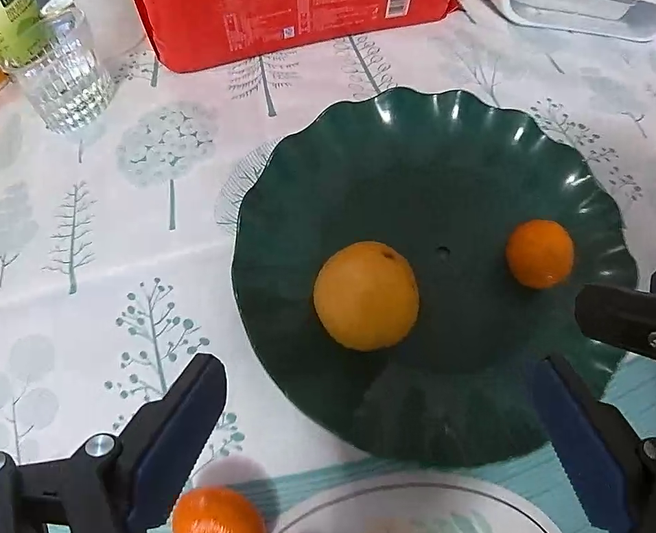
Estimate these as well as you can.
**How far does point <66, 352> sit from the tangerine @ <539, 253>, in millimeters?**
295

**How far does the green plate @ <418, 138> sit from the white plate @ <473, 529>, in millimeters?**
247

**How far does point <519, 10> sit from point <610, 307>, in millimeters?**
374

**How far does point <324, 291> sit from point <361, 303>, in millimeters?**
19

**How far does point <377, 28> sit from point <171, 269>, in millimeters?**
277

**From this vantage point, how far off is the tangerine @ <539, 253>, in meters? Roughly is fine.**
0.21

